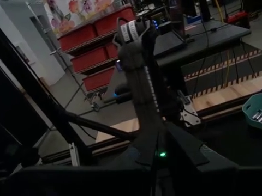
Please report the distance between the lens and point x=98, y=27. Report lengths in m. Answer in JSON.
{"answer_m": 2.38}
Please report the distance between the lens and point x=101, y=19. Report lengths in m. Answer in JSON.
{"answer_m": 2.33}
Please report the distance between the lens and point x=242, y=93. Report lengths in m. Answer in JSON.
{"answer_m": 0.64}
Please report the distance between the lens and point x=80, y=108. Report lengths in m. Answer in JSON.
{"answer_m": 3.17}
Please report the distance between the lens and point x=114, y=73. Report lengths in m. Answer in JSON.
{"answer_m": 1.23}
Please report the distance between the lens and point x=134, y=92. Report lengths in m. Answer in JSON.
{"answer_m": 0.31}
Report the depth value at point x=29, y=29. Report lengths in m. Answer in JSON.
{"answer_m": 4.87}
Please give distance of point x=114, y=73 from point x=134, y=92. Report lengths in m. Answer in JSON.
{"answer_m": 0.94}
